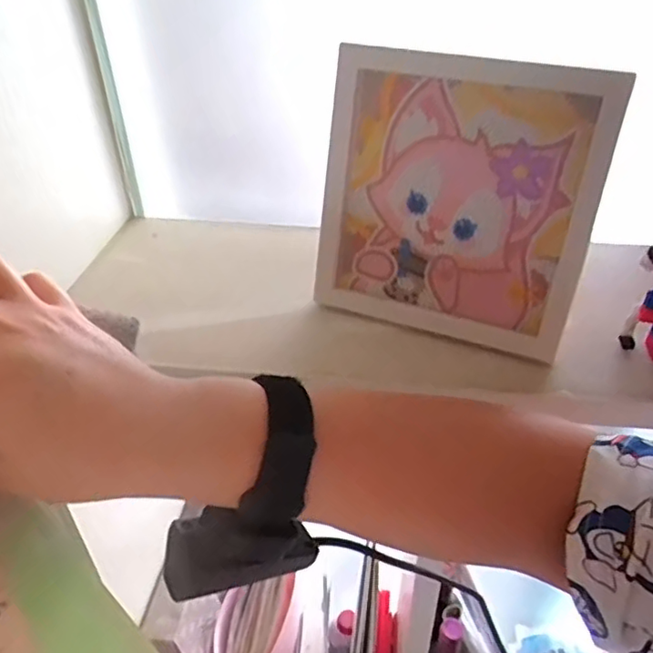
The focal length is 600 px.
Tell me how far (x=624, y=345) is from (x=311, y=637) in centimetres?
65.2

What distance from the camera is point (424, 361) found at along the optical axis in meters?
0.395

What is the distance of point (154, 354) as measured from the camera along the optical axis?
1.349 ft

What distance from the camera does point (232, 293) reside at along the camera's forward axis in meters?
0.474

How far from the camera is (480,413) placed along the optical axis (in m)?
0.304

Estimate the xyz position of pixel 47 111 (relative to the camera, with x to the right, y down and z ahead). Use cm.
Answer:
(-20.3, -15.6, 44.2)

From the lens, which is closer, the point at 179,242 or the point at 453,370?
the point at 453,370

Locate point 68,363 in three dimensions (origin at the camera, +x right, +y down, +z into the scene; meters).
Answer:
(-0.103, 0.015, 0.239)

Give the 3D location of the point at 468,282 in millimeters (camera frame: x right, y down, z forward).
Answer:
(98, -30, 410)

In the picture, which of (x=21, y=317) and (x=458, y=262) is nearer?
(x=21, y=317)

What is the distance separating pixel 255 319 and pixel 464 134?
0.192m

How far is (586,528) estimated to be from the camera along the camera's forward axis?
268mm

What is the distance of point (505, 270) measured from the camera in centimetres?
39.7

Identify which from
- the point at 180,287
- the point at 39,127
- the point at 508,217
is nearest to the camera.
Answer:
the point at 508,217

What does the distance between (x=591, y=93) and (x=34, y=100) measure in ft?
1.192

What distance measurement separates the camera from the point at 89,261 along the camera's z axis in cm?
49.8

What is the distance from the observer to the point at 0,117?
15.17 inches

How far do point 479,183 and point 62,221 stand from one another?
309mm

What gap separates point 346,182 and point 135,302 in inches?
7.76

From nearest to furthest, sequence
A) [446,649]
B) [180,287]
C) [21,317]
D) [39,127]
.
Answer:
[21,317] < [39,127] < [180,287] < [446,649]

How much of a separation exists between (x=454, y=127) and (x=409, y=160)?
0.036 m

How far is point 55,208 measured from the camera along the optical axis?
1.481 ft

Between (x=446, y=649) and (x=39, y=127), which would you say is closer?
(x=39, y=127)
